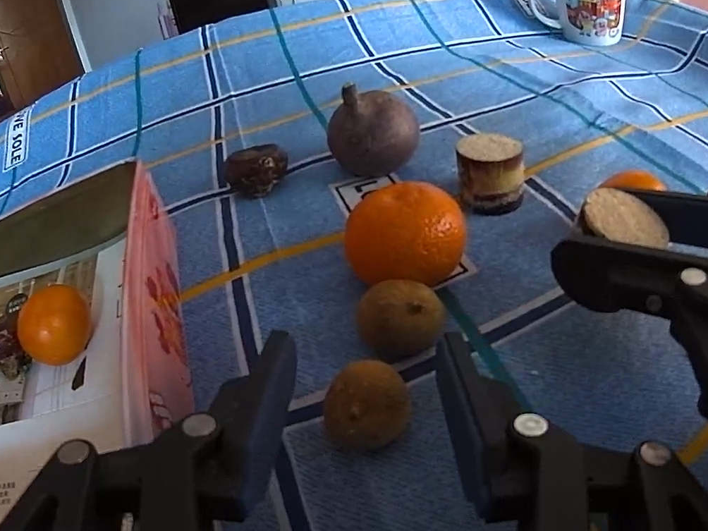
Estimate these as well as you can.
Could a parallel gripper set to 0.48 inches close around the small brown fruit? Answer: No.
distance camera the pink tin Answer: From where the picture was taken, the pink tin is about 6.3 inches away.
